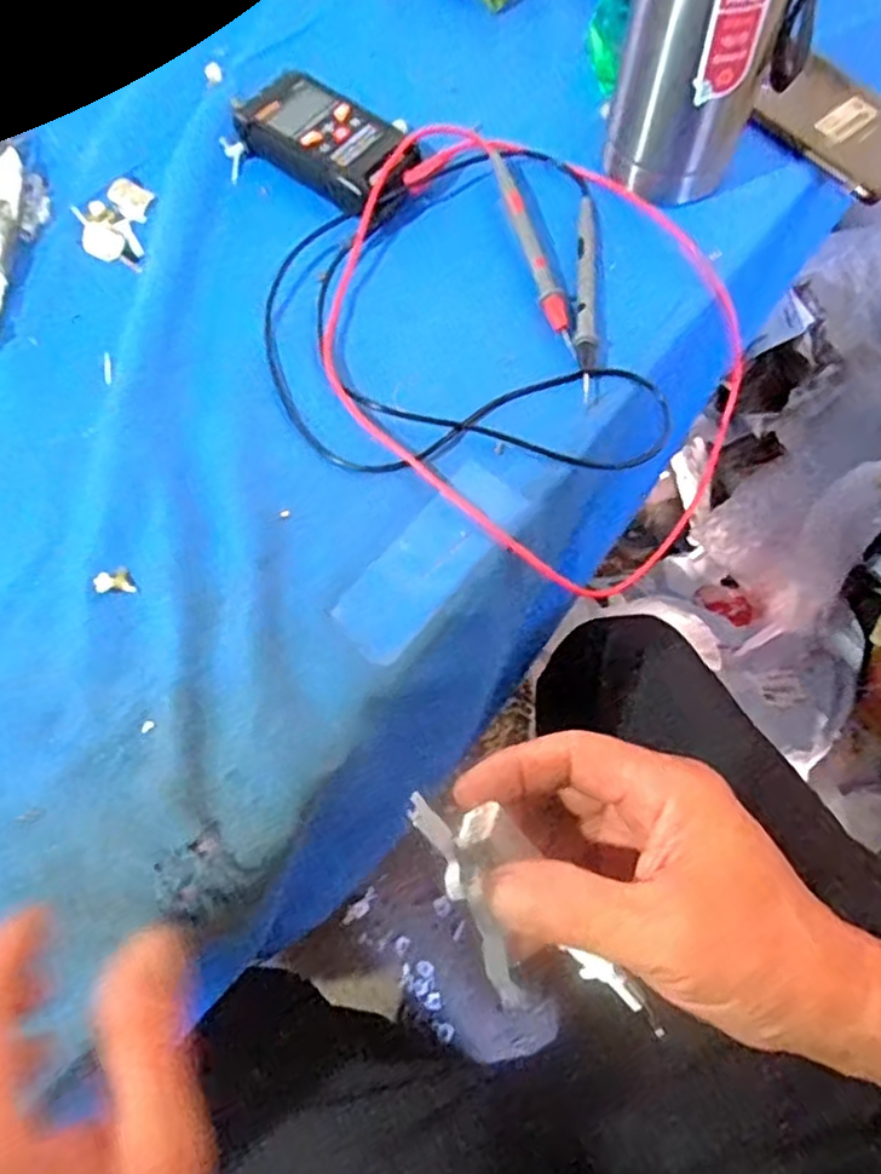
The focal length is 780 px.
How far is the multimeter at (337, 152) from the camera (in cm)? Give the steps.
Endpoints: (248, 98), (401, 193)
True span ~ 11.2 cm
Apparent span = sqrt((401 - 248)**2 + (193 - 98)**2) = 180 px
Distance = focal length * true span / apparent span = 780 * 11.2 / 180 = 48.5 cm
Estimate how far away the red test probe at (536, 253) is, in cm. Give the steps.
Endpoints: (495, 151), (573, 353)
True span ~ 12.8 cm
Apparent span = sqrt((573 - 495)**2 + (353 - 151)**2) = 217 px
Distance = focal length * true span / apparent span = 780 * 12.8 / 217 = 46.0 cm
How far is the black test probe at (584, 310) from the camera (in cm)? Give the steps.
Endpoints: (587, 193), (585, 400)
True span ~ 12.1 cm
Apparent span = sqrt((587 - 585)**2 + (400 - 193)**2) = 207 px
Distance = focal length * true span / apparent span = 780 * 12.1 / 207 = 45.6 cm
